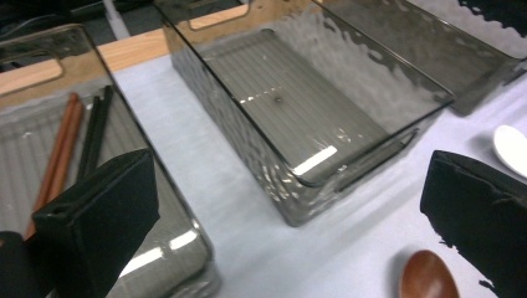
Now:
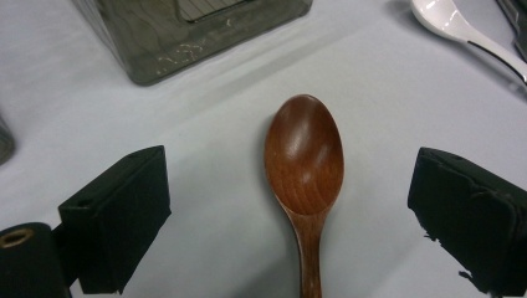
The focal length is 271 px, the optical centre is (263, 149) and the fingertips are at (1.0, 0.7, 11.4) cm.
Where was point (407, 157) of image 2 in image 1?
out of view
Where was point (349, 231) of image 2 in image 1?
out of view
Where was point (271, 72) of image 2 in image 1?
[387, 213]
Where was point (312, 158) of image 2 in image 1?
out of view
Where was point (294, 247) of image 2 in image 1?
out of view
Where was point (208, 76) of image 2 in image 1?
[339, 217]
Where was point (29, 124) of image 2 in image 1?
[223, 259]
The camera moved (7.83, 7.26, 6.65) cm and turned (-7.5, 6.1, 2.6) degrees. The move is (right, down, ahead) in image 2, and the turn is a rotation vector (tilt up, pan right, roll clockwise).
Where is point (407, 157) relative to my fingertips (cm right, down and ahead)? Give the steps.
Same point in image 1: out of view, so can't triangulate
Estimated depth ≈ 16.3 cm
Right of the camera = (x - centre x) × depth / focal length = (407 - 263) × 16.3 / 271 = 8.7 cm
Down from the camera = (y - centre y) × depth / focal length = (157 - 149) × 16.3 / 271 = 0.5 cm
Offset = (right, down, depth) - fingertips = (8.7, 0.5, 16.3) - (1.0, 0.7, 11.4) = (7.7, -0.2, 4.9) cm
Is that point where the fingertips would close? no
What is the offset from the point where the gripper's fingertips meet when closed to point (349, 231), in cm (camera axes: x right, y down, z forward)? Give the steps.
Same point in image 1: out of view, so can't triangulate
Estimated depth ≈ 13.8 cm
Right of the camera = (x - centre x) × depth / focal length = (349 - 263) × 13.8 / 271 = 4.4 cm
Down from the camera = (y - centre y) × depth / focal length = (231 - 149) × 13.8 / 271 = 4.2 cm
Offset = (right, down, depth) - fingertips = (4.4, 4.2, 13.8) - (1.0, 0.7, 11.4) = (3.4, 3.5, 2.4) cm
Is that point where the fingertips would close? no
